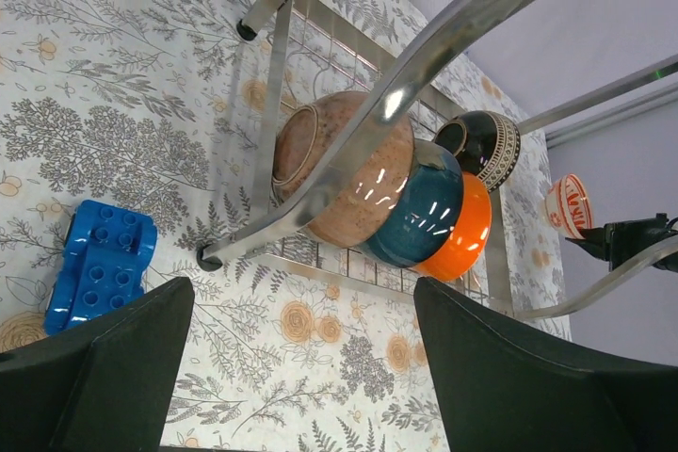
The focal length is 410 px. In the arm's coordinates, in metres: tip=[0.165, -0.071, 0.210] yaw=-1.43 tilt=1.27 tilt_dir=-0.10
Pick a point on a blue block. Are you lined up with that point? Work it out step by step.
Blue block: at (111, 239)
Where the gripper would land if lowered straight down: (142, 321)
Error right in the picture ≈ -0.034 m
Error up in the picture ≈ 0.053 m
Picture right, in the arm's axes = (cos(yaw), sin(yaw)) = (cos(-1.43), sin(-1.43)) = (0.140, -0.990)
Picture up, in the arm's axes = (-sin(yaw), cos(yaw)) = (0.990, 0.140)
Move = error right × picture right + error up × picture up = -0.034 × (0.140, -0.990) + 0.053 × (0.990, 0.140) = (0.048, 0.041) m
New position = tip + move = (0.165, -0.071) + (0.048, 0.041) = (0.213, -0.030) m
Distance to move = √(0.048² + 0.041²) = 0.063 m
Lined up (within 0.02 m)? 0.063 ≥ 0.02, so no
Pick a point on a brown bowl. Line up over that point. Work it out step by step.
Brown bowl: at (344, 226)
Where the gripper would land if lowered straight down: (142, 321)
Error right in the picture ≈ 0.100 m
Error up in the picture ≈ 0.065 m
Picture right, in the arm's axes = (cos(yaw), sin(yaw)) = (cos(-1.43), sin(-1.43)) = (0.140, -0.990)
Picture up, in the arm's axes = (-sin(yaw), cos(yaw)) = (0.990, 0.140)
Move = error right × picture right + error up × picture up = 0.100 × (0.140, -0.990) + 0.065 × (0.990, 0.140) = (0.078, -0.090) m
New position = tip + move = (0.165, -0.071) + (0.078, -0.090) = (0.243, -0.161) m
Distance to move = √(0.078² + (-0.090)²) = 0.119 m
Lined up already (within 0.02 m)? 0.119 ≥ 0.02, so no
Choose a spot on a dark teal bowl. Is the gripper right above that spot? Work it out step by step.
Dark teal bowl: at (408, 239)
Where the gripper would land if lowered straight down: (142, 321)
Error right in the picture ≈ 0.170 m
Error up in the picture ≈ 0.067 m
Picture right, in the arm's axes = (cos(yaw), sin(yaw)) = (cos(-1.43), sin(-1.43)) = (0.140, -0.990)
Picture up, in the arm's axes = (-sin(yaw), cos(yaw)) = (0.990, 0.140)
Move = error right × picture right + error up × picture up = 0.170 × (0.140, -0.990) + 0.067 × (0.990, 0.140) = (0.090, -0.159) m
New position = tip + move = (0.165, -0.071) + (0.090, -0.159) = (0.255, -0.230) m
Distance to move = √(0.090² + (-0.159)²) = 0.183 m
Lined up (within 0.02 m)? 0.183 ≥ 0.02, so no
